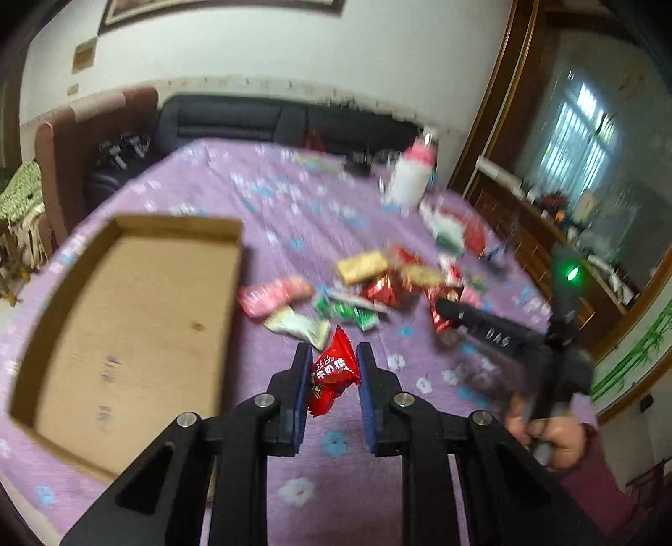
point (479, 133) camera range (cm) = 134.3
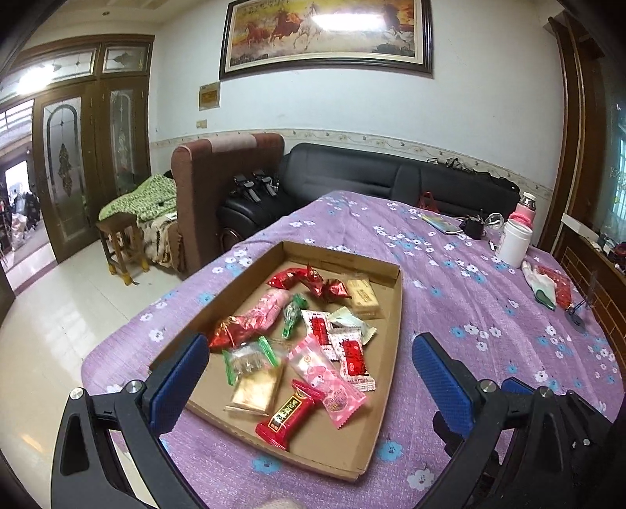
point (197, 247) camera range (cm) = 138.5
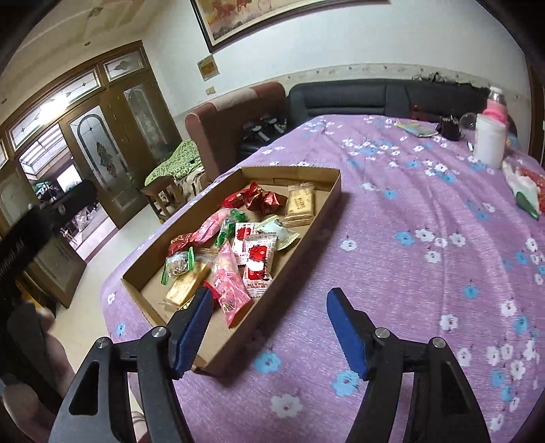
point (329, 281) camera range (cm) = 20.7
